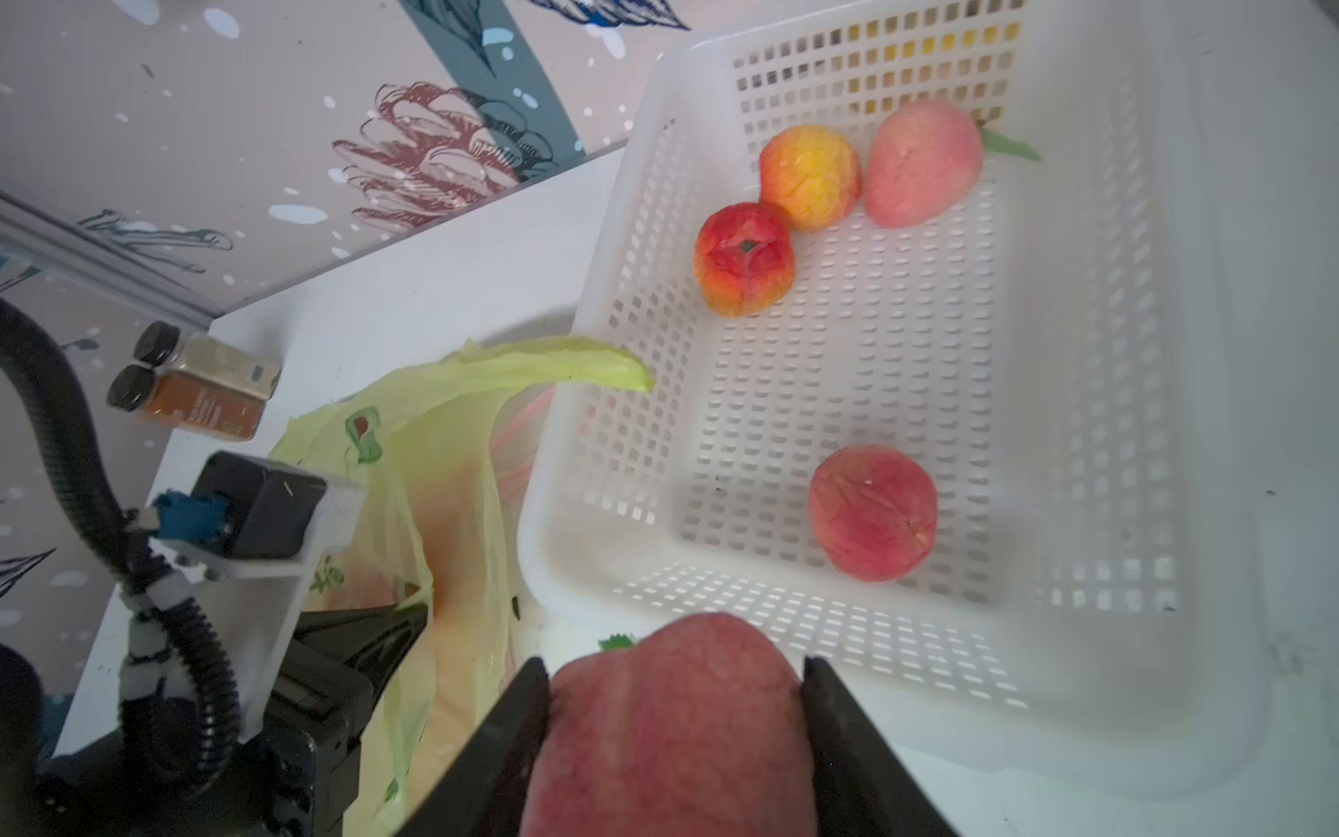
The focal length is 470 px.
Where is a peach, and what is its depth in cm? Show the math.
Pixel: (811, 164)
Edges: (760, 179), (861, 177)
Apparent size = √((861 - 760)² + (179 - 177)²) = 101 px
Actual size ≈ 6.4 cm
Distance from the camera = focal length · actual size / apparent size = 470 · 6.4 / 101 = 29.8 cm
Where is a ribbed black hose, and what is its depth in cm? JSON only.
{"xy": [220, 722], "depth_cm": 15.0}
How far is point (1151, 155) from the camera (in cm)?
19.3
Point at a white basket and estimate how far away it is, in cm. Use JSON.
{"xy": [1006, 341], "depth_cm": 27.5}
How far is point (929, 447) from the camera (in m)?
0.27
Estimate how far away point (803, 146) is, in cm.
29.6
